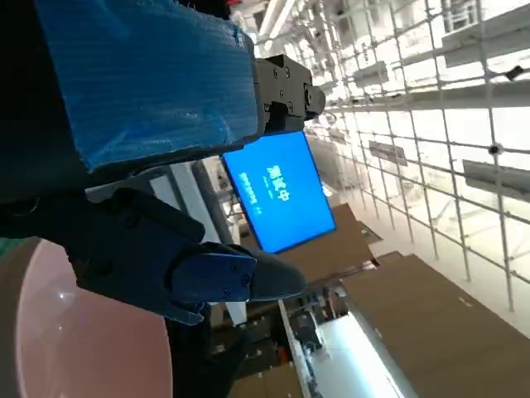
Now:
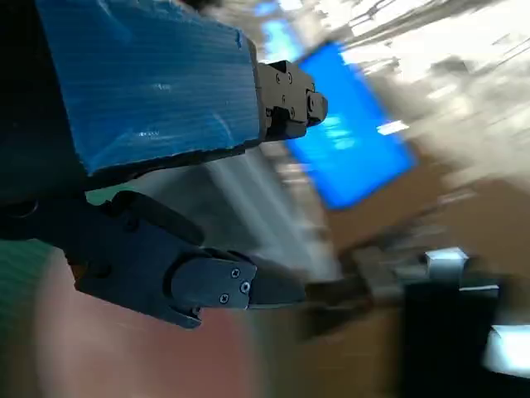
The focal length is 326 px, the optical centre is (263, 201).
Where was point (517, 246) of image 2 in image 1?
[416, 319]
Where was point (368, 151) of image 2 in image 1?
[304, 206]
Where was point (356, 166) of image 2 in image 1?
[292, 218]
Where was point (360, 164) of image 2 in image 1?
[295, 217]
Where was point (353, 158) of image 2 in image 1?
[290, 210]
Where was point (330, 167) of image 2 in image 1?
[267, 214]
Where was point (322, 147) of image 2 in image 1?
[264, 193]
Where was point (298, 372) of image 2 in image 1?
out of view
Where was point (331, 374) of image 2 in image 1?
out of view
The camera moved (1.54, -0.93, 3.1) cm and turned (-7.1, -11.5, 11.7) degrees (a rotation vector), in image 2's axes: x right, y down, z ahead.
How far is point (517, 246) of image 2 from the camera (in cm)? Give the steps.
In image 1: (416, 319)
Lens distortion: small
With the camera's turn undone = (416, 319) rotated by (7.1, 11.5, -11.7) degrees = (518, 244)
Disparity in y = 244 - 246 = -2 px, too small to triangulate
Depth: about 244.2 cm
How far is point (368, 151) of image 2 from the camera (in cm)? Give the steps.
In image 1: (304, 206)
Lens distortion: small
With the camera's turn undone = (304, 206) rotated by (7.1, 11.5, -11.7) degrees = (369, 149)
Disparity in y = 149 - 151 = -2 px, too small to triangulate
Depth: about 132.2 cm
